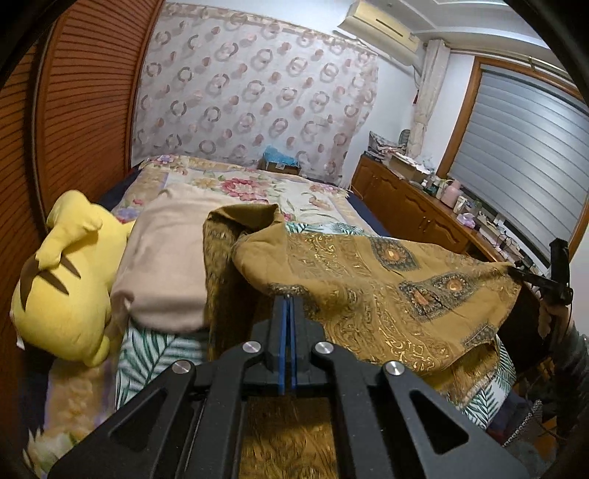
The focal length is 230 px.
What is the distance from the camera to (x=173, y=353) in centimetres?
17.6

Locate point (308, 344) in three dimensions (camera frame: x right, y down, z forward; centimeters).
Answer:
(0.7, 3.6, 8.1)

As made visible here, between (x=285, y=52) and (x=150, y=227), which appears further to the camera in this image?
(x=285, y=52)

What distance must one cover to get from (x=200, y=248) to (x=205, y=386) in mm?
212

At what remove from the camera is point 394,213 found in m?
1.854

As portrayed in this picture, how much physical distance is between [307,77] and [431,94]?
1.282m

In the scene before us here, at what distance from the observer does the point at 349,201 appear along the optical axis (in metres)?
1.536

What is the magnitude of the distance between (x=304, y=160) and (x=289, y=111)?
1.727 ft

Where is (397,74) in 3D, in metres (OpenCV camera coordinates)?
(1.145, -1.833, 1.692)

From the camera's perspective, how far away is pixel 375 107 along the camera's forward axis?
1.922 m

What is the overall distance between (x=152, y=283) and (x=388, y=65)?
8.723ft

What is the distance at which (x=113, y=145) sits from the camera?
719 mm

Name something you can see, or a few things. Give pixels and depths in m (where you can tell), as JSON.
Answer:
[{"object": "mustard-gold patterned garment", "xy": [368, 280]}, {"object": "yellow plush toy", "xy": [63, 280]}, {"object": "beige pillow", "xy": [166, 258], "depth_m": 0.224}]

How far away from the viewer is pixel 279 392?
0.209ft

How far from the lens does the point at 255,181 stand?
4.244 ft

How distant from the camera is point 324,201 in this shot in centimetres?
135.6

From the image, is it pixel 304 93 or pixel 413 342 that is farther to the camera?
pixel 304 93

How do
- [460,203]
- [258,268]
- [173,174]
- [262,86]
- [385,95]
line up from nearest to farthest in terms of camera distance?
[258,268] → [173,174] → [460,203] → [262,86] → [385,95]
